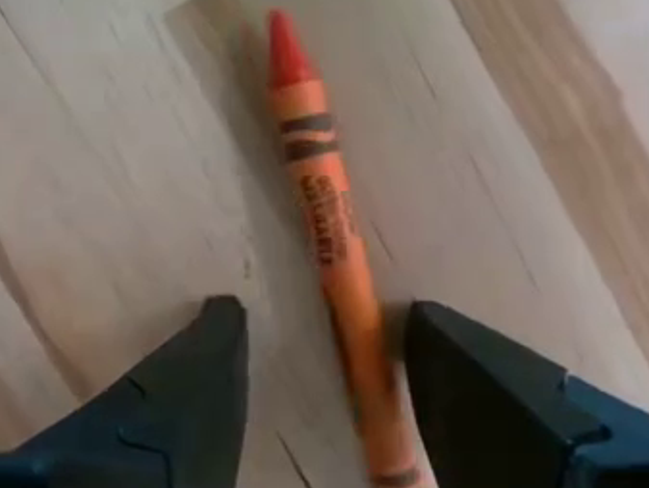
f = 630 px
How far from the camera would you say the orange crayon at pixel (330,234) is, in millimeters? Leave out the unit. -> 89
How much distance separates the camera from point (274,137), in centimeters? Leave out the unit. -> 8.9
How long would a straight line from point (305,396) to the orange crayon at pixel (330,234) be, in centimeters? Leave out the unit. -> 2.5
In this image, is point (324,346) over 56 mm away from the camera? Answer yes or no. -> Yes
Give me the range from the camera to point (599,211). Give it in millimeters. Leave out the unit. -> 96
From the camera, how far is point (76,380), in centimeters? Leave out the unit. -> 9.1
